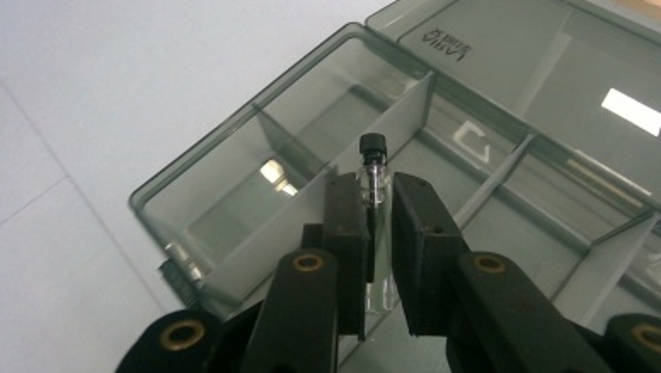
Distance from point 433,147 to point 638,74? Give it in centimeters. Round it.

Around 12 centimeters.

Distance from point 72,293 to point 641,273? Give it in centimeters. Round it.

Around 25 centimeters.

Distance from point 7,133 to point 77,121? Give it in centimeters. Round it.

Around 4 centimeters.

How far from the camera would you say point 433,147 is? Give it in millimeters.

Around 186 millimeters.

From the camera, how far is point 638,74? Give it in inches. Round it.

Around 8 inches.

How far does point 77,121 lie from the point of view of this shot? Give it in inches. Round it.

Around 9 inches.

